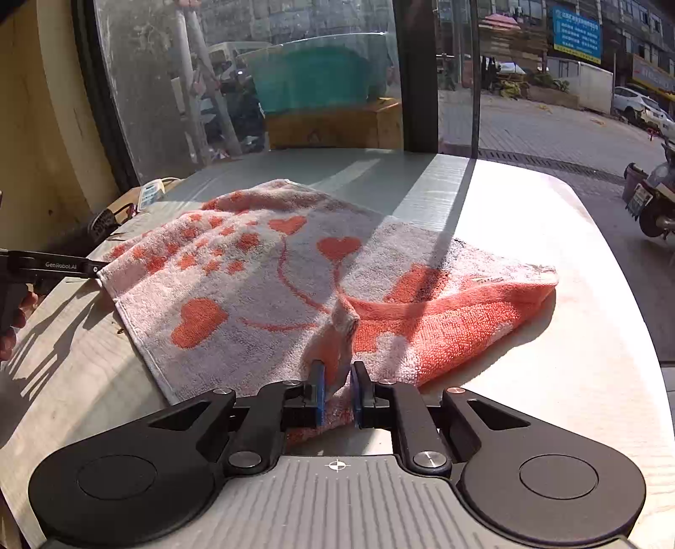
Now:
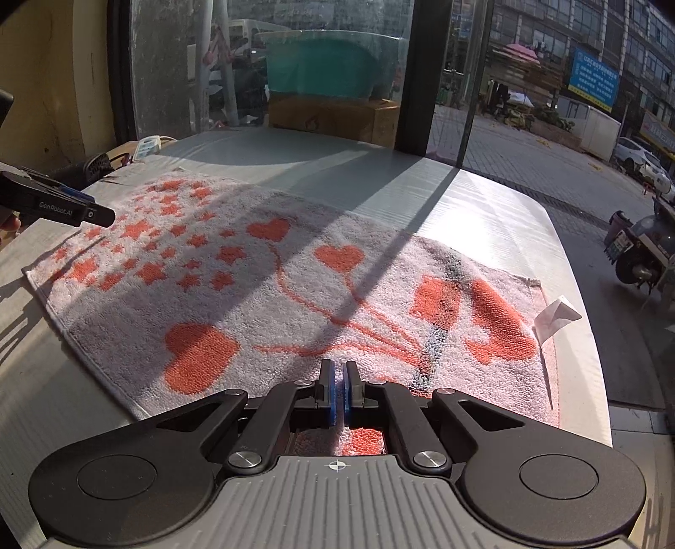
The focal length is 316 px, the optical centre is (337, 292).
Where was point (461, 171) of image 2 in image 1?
[478, 161]
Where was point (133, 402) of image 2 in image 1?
hidden
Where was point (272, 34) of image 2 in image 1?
[254, 53]
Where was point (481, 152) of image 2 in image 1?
[485, 129]
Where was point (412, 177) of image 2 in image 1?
[431, 178]
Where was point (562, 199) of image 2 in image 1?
[573, 162]
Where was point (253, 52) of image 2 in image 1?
[240, 72]
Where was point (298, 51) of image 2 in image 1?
[284, 65]
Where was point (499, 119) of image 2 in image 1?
[494, 92]
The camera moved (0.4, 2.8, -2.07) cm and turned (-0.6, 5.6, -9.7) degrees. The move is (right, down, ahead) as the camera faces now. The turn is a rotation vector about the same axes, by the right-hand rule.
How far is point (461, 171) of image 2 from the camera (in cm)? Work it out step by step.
Match in image 1: (478, 161)
Lens distortion: too large to triangulate
Depth ≈ 48.6 cm
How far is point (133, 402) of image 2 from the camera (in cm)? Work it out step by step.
Match in image 1: hidden, so can't triangulate
Depth ≈ 14.6 cm
